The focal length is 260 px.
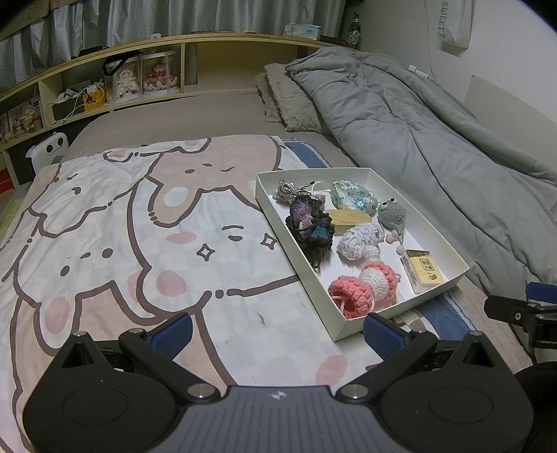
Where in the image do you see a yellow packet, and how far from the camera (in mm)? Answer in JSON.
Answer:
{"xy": [425, 270], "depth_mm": 355}

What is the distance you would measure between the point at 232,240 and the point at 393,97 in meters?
0.71

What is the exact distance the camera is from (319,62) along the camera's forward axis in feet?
2.32

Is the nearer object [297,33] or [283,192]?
[283,192]

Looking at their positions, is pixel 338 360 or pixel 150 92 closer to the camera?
pixel 338 360

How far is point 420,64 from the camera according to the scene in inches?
33.23

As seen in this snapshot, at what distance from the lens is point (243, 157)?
0.58 metres

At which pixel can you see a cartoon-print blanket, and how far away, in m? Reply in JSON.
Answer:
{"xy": [122, 244], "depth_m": 0.359}

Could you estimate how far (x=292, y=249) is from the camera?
1.155ft

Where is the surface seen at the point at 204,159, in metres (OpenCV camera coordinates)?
(-0.173, -0.224, 0.566)

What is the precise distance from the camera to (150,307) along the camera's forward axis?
291mm

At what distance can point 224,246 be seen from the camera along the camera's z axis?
389 mm

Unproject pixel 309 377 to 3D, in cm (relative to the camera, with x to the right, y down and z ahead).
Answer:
(3.4, 13.3, 25.8)

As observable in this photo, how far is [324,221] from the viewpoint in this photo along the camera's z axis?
36.7cm

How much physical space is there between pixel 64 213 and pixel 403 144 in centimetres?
79.2

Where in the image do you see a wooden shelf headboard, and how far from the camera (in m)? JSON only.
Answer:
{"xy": [139, 80], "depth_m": 0.871}

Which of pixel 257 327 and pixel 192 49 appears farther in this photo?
pixel 192 49

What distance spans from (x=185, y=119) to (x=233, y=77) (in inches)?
23.94

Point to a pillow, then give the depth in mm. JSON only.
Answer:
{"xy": [285, 101], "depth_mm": 798}

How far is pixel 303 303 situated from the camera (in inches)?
12.93

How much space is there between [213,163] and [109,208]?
0.839 ft

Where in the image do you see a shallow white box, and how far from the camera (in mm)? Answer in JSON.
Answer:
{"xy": [299, 251], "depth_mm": 330}
